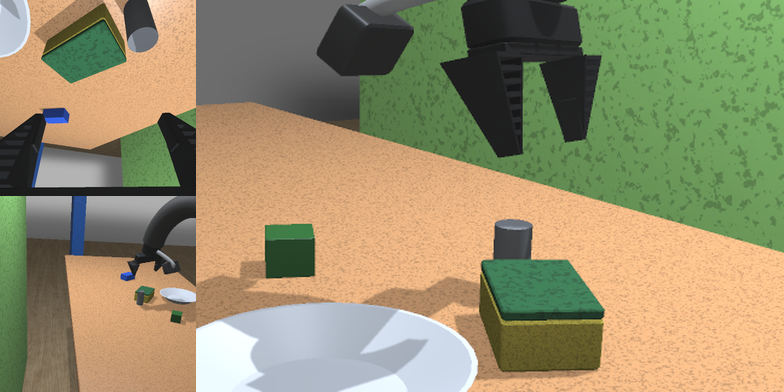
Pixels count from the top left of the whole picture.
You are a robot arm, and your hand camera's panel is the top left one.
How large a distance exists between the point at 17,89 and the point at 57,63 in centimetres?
16.5

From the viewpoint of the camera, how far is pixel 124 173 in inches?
31.87

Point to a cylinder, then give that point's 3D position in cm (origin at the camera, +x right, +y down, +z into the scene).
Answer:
(140,26), at (3.3, -5.7, 11.4)

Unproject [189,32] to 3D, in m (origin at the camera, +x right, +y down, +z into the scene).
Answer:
(0.108, -0.077, 0.172)

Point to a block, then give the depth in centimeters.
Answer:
(56, 115), 34.0 centimeters

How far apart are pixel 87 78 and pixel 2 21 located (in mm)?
141

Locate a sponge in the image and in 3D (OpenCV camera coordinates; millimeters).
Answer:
[86, 46], at (-13, -54, 146)

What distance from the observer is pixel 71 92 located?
28.7 cm

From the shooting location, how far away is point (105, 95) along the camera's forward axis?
0.29m

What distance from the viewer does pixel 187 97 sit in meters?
0.29

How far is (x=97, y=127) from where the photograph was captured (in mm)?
466

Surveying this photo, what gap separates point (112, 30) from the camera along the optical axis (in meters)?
0.14

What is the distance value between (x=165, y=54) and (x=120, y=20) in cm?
8.5

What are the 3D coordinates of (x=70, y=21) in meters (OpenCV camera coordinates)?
(-0.032, -0.089, 0.160)

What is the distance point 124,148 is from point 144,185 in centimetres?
23.4

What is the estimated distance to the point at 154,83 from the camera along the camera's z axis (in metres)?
0.26

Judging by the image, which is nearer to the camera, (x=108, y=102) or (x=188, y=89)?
(x=188, y=89)

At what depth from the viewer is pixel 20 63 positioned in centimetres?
21.9
